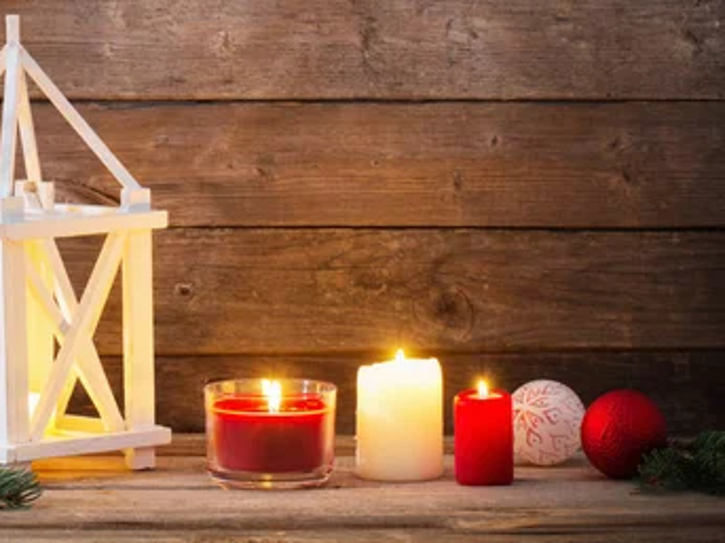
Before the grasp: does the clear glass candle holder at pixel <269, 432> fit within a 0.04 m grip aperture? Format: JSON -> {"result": false}
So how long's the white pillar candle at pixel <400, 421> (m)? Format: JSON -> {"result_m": 0.1}
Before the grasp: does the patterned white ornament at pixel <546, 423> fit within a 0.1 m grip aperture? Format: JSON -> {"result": true}
